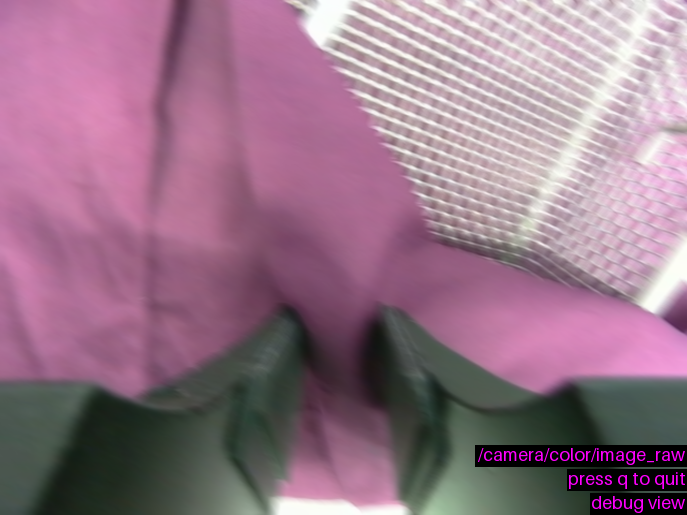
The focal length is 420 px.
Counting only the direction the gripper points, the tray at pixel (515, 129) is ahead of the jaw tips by 8.2 cm.
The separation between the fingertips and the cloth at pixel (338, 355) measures 1.8 cm.
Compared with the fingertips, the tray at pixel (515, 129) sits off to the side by 8.1 cm to the right.
